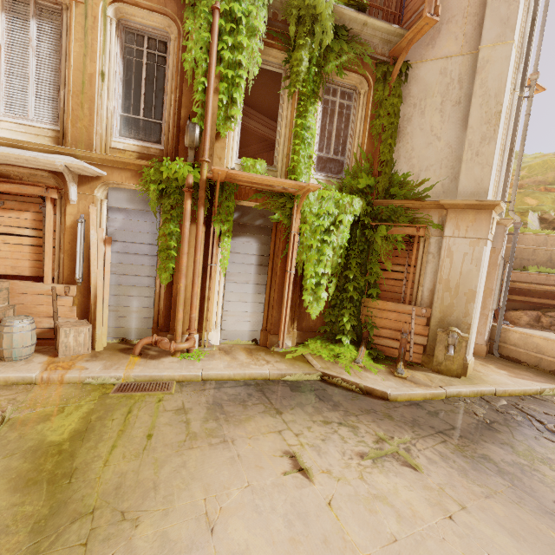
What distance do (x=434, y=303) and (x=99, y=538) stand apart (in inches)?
312

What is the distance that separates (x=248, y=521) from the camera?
118 inches

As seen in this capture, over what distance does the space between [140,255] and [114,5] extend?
18.6 feet

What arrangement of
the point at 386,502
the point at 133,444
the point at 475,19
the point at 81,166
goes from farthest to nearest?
1. the point at 475,19
2. the point at 81,166
3. the point at 133,444
4. the point at 386,502

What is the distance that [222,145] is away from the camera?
281 inches

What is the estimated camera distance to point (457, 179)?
746 cm

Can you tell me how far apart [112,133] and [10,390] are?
5817mm

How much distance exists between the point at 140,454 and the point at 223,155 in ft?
21.4

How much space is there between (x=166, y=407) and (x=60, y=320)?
12.4 ft

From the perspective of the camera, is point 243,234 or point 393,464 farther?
point 243,234

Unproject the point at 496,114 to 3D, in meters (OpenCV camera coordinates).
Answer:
(5.47, -4.09, 6.94)

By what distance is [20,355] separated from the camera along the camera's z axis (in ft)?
18.5

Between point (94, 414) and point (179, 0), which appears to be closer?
point (94, 414)

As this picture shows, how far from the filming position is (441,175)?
7.61 meters

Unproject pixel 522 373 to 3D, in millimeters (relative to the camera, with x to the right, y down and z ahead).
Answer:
(7069, 2765, 8008)

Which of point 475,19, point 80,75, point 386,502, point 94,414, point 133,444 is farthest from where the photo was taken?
point 475,19

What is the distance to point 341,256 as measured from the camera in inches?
317

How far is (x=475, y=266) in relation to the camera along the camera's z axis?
7.12 metres

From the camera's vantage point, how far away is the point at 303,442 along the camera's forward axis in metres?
4.34

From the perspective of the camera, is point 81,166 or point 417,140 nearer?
point 81,166

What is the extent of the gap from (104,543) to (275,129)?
524 inches

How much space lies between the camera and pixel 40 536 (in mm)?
2637

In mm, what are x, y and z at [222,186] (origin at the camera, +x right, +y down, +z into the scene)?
(-1377, -2287, 6938)
